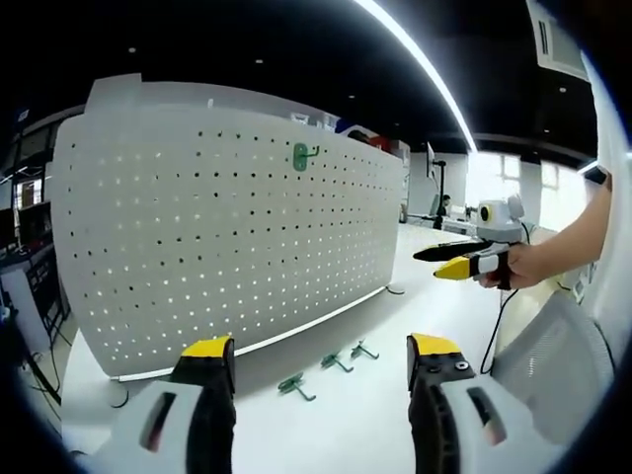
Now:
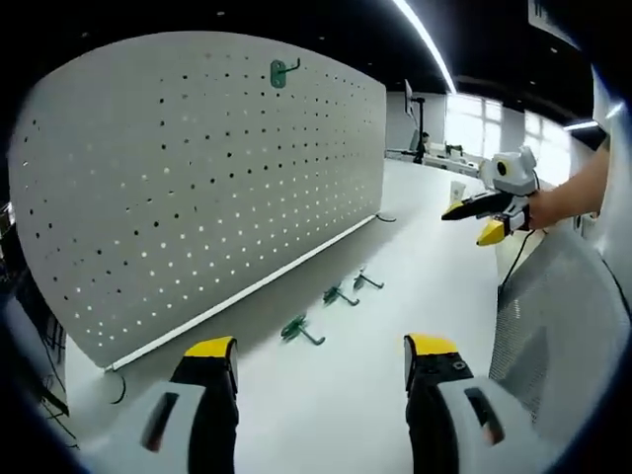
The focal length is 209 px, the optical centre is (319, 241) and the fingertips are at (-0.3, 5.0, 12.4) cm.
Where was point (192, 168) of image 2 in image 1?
[218, 219]
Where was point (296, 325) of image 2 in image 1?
[292, 382]
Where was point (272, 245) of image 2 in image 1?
[282, 298]
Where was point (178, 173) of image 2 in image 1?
[205, 221]
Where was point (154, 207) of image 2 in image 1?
[181, 246]
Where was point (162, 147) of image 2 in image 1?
[193, 196]
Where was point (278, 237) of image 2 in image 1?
[289, 291]
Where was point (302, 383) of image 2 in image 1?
[290, 430]
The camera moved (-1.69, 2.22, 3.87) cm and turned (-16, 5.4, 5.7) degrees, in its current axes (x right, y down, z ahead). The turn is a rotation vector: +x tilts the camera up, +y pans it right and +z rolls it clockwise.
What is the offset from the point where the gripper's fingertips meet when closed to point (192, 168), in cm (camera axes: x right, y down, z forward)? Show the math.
Match in image 1: (218, 219)
Lens distortion: too large to triangulate
Depth ≈ 18.6 cm
Right of the camera ≈ -13.8 cm
Down from the camera ≈ -8.0 cm
Offset = (right, down, depth) - fingertips = (-13.8, -8.0, 18.6) - (-0.3, 5.0, 12.4) = (-13.5, -13.0, 6.2) cm
If I closed now, would that point be between the fingertips? no
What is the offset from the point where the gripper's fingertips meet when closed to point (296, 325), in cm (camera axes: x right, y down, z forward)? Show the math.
Match in image 1: (292, 382)
Lens distortion: too large to triangulate
Depth ≈ 24.6 cm
Right of the camera ≈ -2.8 cm
Down from the camera ≈ 10.5 cm
Offset = (right, down, depth) - fingertips = (-2.8, 10.5, 24.6) - (-0.3, 5.0, 12.4) = (-2.5, 5.5, 12.2) cm
If I closed now, would that point be between the fingertips? no
